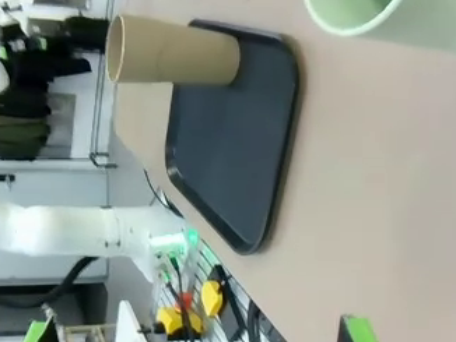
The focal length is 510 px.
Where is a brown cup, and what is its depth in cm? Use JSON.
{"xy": [147, 50], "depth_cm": 57.5}
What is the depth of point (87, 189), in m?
4.659
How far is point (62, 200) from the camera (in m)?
4.591
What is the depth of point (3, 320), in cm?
526.1
